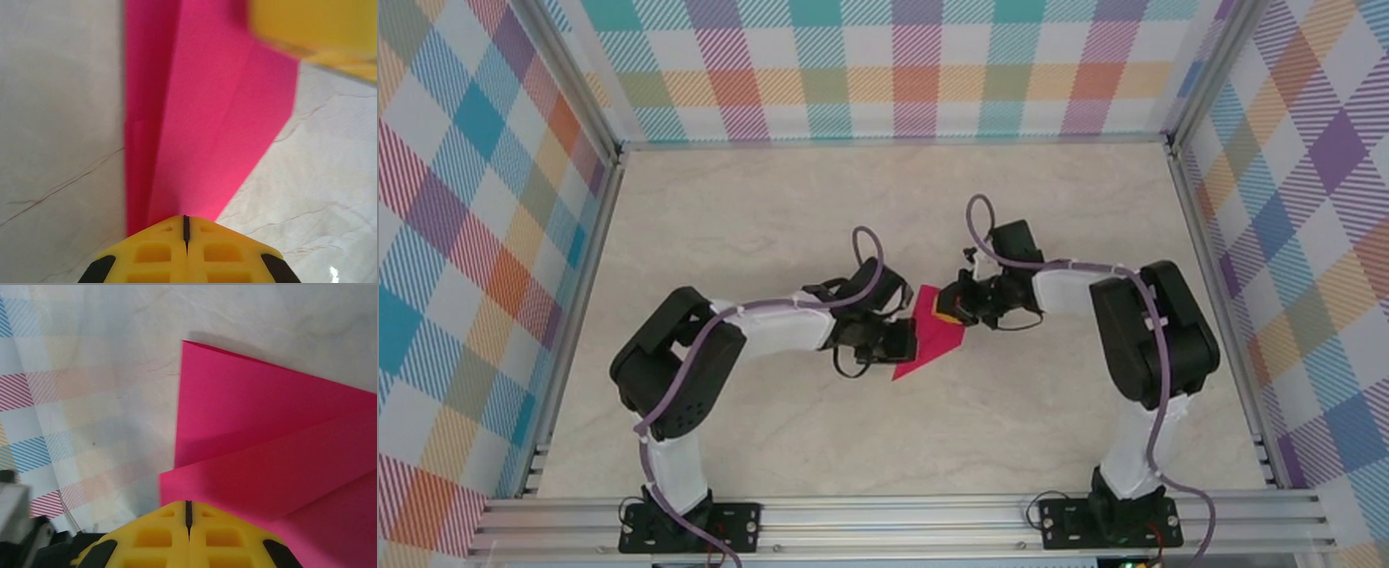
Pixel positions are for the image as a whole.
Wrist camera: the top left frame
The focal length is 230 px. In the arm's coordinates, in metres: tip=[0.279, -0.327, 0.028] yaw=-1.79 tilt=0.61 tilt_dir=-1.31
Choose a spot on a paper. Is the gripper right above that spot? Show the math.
Paper: pixel (218, 118)
Spot straight below the gripper: (174, 218)
Error right in the picture ~ 0.020 m
Error up in the picture ~ 0.043 m
Picture right, in the arm's axes = (cos(yaw), sin(yaw)) = (cos(-1.79), sin(-1.79)) = (-0.217, -0.976)
Picture up, in the arm's axes = (-sin(yaw), cos(yaw)) = (0.976, -0.217)
Move = error right * picture right + error up * picture up = 0.020 * (-0.217, -0.976) + 0.043 * (0.976, -0.217) = (0.038, -0.029) m
New position = tip + move = (0.279, -0.327) + (0.038, -0.029) = (0.317, -0.356) m
Distance to move = sqrt(0.038**2 + (-0.029)**2) = 0.048 m
Lined up (within 0.02 m)? 0.048 >= 0.02, so no
